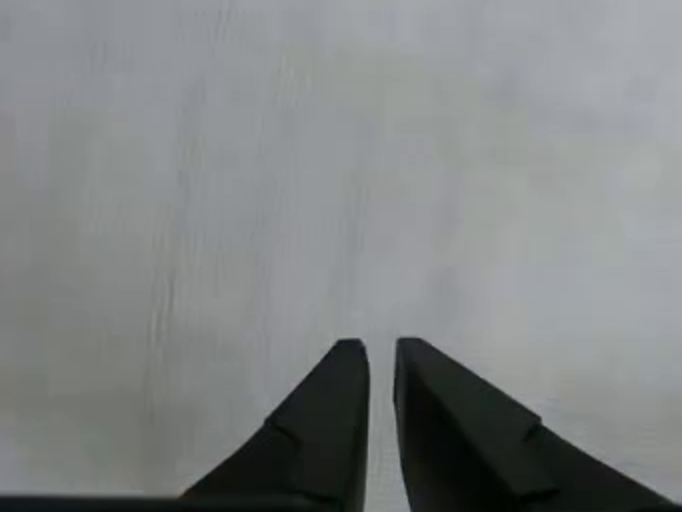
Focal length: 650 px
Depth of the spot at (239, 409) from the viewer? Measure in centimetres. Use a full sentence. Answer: Seen from the camera, the spot at (239, 409) lies at a depth of 13.5 cm.
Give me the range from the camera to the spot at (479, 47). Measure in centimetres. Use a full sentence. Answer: Looking through the camera, the spot at (479, 47) is about 15.6 cm away.
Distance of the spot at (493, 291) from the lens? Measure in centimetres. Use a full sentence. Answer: The camera is separated from the spot at (493, 291) by 15.5 cm.
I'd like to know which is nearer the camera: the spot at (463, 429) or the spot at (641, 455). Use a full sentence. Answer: Of the spot at (463, 429) and the spot at (641, 455), nearest the camera position is the spot at (463, 429).
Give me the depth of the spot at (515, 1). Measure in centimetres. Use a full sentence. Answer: Looking through the camera, the spot at (515, 1) is about 15.9 cm away.
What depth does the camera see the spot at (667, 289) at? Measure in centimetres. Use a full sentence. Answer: The spot at (667, 289) appears at a camera distance of 17.1 cm.
